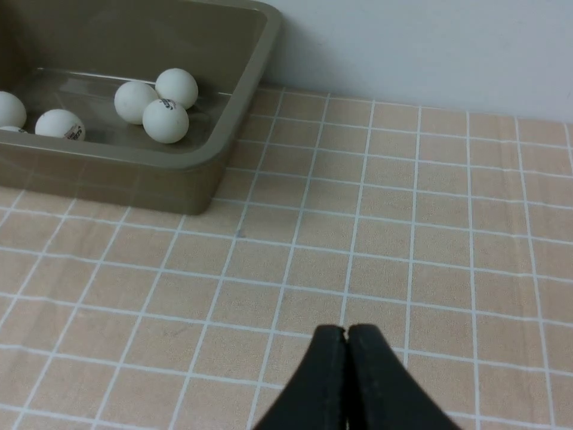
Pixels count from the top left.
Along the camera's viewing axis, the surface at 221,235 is 0.45 metres out.
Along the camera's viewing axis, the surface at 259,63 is 0.45 metres out.
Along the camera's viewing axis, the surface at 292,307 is 0.40 metres out.
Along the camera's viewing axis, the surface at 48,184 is 0.46 metres out.
